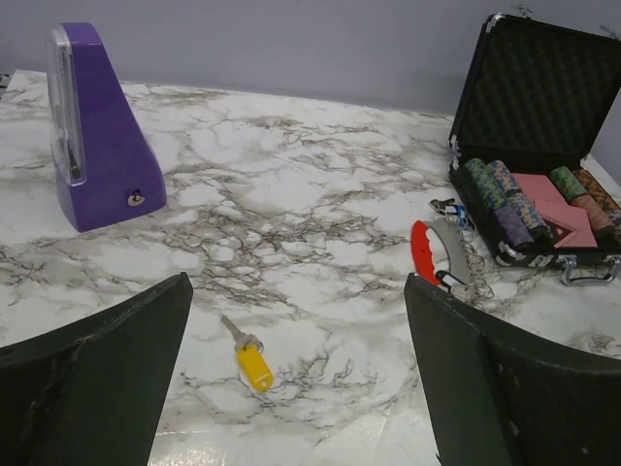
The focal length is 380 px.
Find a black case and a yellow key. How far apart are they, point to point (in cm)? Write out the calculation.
Black case: at (541, 86), depth ≈ 63.6 cm
Yellow key: at (248, 349), depth ≈ 38.4 cm
Gap across the image ≈ 58.3 cm
Depth gap = 63.6 - 38.4 = 25.2 cm
Straight-line distance = √(gap across the image² + depth gap²) = √(58.3² + 25.2²) = 63.5 cm
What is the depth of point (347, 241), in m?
0.510
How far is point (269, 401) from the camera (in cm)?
36.2
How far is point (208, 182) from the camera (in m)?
0.517
